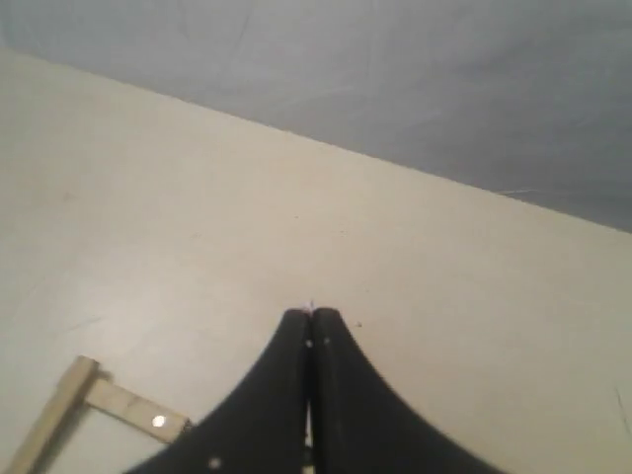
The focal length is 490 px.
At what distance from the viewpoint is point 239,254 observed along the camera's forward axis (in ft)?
1.367

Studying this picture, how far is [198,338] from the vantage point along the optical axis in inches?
14.48

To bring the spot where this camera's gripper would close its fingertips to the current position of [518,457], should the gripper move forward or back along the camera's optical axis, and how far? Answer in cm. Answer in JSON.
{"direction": "forward", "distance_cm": 16.8}

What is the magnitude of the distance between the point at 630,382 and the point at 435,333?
120 millimetres

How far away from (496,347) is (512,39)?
1.065ft

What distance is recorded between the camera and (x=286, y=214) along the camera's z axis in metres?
0.439

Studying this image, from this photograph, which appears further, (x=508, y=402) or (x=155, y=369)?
(x=155, y=369)

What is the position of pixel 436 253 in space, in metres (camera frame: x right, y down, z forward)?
(0.098, 0.029, 0.390)

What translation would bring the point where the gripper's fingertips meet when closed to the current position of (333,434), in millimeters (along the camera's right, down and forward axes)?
(3, -2, -53)

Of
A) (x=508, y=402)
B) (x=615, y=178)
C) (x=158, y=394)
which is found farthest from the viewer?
(x=615, y=178)

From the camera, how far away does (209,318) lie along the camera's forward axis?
0.378m

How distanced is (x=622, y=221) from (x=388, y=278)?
1.123 feet

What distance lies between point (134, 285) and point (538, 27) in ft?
1.462

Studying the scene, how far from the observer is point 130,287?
40.9 cm

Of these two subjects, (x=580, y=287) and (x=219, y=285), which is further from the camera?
(x=219, y=285)

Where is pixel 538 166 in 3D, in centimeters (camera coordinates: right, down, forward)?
(25.9, -5.9, 56.8)

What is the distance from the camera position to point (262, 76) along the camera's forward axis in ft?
2.160

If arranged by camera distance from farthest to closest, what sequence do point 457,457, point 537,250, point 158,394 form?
point 537,250 → point 158,394 → point 457,457

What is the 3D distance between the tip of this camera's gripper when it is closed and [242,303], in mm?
272

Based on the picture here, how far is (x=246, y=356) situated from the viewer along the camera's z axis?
1.155ft

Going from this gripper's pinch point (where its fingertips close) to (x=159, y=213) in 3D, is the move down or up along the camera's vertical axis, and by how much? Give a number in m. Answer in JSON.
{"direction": "up", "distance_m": 0.035}

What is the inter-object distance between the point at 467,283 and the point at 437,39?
11.93 inches

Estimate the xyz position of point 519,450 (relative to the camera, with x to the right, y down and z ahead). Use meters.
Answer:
(0.121, 0.138, 0.291)

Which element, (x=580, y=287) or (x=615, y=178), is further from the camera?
(x=615, y=178)

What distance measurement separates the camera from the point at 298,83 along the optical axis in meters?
0.646

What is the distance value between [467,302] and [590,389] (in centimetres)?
9.1

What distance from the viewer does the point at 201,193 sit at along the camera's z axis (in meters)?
0.473
